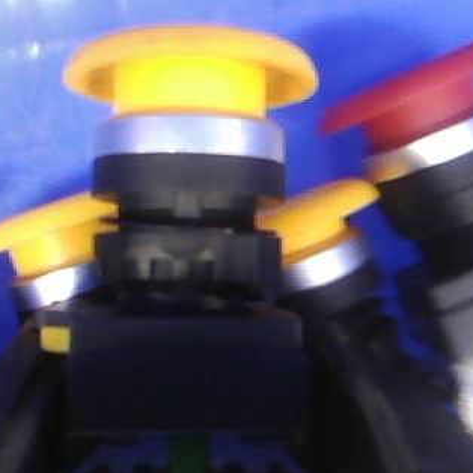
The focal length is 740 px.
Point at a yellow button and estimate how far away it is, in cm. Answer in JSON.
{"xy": [309, 223], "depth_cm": 13.3}
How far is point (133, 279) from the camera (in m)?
0.11
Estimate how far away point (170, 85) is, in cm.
10.9
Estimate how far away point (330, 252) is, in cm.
13.4
